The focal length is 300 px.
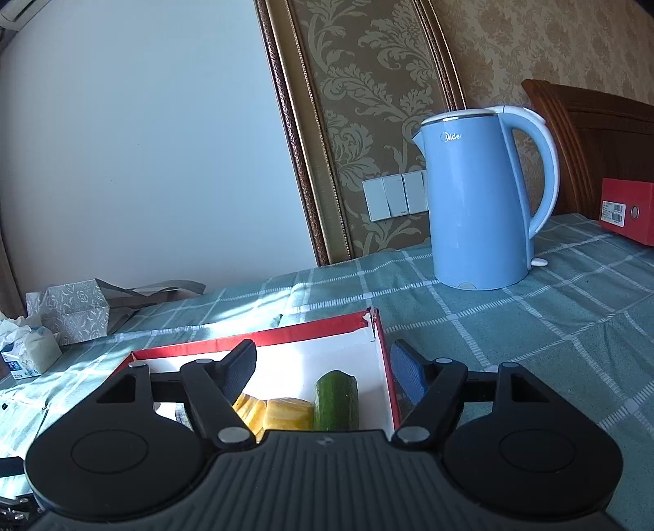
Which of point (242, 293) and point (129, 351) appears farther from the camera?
point (242, 293)

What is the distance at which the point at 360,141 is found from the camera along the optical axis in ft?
1.964

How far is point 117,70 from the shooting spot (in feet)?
1.914

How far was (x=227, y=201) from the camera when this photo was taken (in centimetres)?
67.5

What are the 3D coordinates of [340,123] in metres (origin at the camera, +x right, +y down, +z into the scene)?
(0.033, -0.308, 0.588)

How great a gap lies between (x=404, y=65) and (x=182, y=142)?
0.548 metres

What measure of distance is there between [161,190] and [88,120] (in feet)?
1.272

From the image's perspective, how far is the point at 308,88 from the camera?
0.557 m

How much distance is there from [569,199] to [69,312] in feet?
3.845

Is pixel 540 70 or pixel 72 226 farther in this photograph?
pixel 72 226

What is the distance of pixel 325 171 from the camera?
0.609 meters

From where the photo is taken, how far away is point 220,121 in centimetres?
62.3

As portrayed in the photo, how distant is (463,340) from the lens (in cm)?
27.6

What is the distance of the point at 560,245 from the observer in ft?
1.331

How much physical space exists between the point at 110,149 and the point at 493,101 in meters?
1.041

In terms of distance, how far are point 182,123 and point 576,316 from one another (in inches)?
32.87

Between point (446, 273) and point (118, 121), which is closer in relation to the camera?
point (446, 273)

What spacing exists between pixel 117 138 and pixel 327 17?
62.7 cm

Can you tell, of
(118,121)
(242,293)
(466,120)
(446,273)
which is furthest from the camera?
(118,121)

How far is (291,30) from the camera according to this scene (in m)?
0.515

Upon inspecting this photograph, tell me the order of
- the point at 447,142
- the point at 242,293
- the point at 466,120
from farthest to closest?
the point at 242,293 > the point at 447,142 > the point at 466,120

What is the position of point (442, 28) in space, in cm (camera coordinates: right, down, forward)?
(27.7, -57.0, 50.9)

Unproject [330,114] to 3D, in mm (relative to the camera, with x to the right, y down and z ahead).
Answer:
(14, -327, 581)
